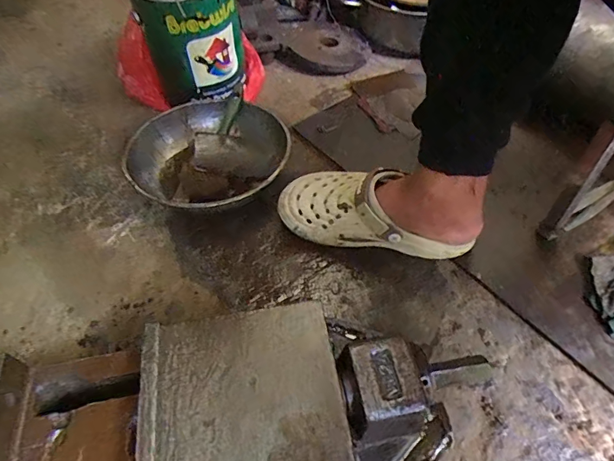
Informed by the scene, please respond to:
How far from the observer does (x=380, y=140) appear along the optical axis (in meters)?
0.750

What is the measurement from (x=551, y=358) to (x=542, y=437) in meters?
0.094

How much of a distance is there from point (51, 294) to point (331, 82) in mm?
625

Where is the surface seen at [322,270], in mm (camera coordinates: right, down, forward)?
(21, 55, 582)

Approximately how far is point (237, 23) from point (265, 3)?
0.268 metres

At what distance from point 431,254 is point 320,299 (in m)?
0.159

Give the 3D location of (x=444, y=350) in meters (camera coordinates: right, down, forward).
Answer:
(0.164, 0.143, 0.506)

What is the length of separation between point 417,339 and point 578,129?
0.432 metres

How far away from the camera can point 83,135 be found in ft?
2.671

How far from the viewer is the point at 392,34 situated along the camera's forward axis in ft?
2.937

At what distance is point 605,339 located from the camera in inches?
19.40

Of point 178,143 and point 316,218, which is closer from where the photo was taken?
point 316,218

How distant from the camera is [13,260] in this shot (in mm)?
626

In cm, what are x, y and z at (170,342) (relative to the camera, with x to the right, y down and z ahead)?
(-12.8, 10.5, 40.0)

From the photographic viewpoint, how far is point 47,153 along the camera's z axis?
32.98 inches

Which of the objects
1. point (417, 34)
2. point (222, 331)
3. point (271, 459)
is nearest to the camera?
point (271, 459)

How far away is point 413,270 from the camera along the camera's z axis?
0.572 m

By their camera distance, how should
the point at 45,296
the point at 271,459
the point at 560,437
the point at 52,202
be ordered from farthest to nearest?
the point at 52,202 > the point at 45,296 > the point at 560,437 > the point at 271,459

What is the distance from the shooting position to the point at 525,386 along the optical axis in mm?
479

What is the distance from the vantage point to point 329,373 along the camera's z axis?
376 mm

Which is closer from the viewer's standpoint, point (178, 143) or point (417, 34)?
point (178, 143)

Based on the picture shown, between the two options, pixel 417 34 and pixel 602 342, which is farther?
pixel 417 34

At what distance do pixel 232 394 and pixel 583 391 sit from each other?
0.388m
